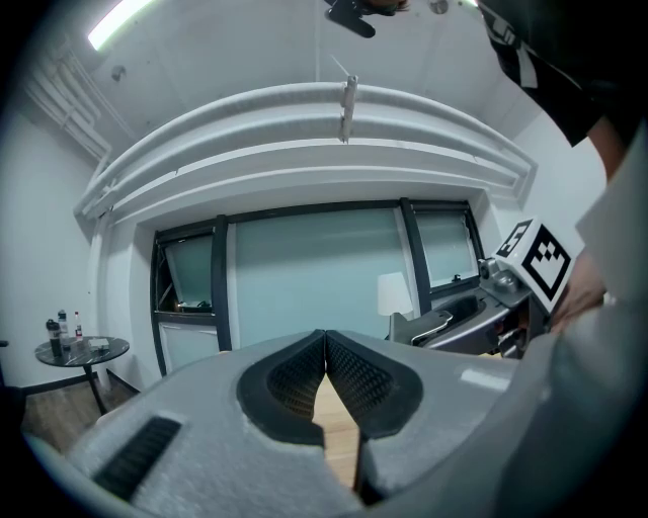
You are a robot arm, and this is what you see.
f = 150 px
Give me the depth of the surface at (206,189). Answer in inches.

38.7 inches, roughly.

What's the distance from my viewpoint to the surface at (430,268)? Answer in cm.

Depth: 127.2 centimeters.

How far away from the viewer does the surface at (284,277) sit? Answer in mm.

Depth: 1221 millimeters.

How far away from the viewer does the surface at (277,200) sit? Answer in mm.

Depth: 1148 millimeters.

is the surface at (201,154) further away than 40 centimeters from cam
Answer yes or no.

yes

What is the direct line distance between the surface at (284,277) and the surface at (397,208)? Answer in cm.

My estimate is 121.6 centimeters.

